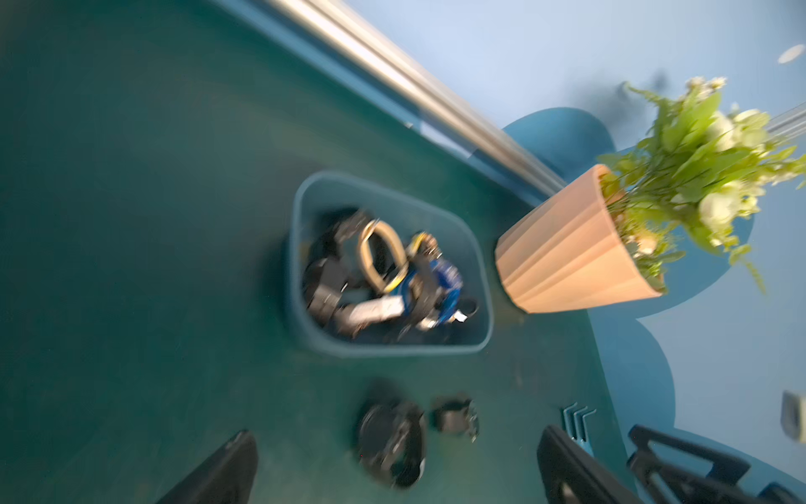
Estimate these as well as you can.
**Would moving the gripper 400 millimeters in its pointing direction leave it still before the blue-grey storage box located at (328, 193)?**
nope

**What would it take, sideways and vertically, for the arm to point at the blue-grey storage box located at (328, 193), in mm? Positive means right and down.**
-69, -21

